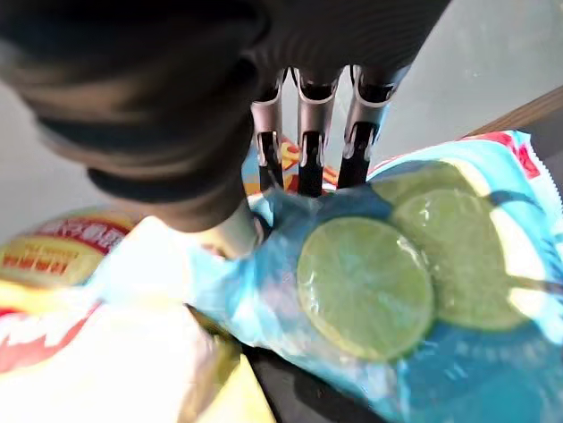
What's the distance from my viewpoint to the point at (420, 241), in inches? 4 in
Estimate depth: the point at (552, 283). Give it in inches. 4 in
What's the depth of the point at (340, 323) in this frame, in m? 0.10 m
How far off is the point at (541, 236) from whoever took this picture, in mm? 99 mm
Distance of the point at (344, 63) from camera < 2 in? No
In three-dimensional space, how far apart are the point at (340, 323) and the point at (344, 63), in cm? 8 cm
